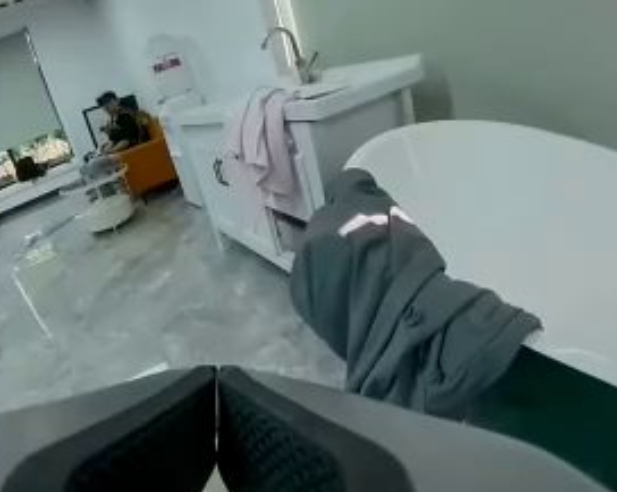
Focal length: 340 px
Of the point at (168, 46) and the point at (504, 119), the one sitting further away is the point at (168, 46).
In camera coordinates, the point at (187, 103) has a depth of 2.15 meters.
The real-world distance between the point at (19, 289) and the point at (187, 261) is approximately 1.28 meters.
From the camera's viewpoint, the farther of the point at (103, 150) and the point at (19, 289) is the point at (103, 150).
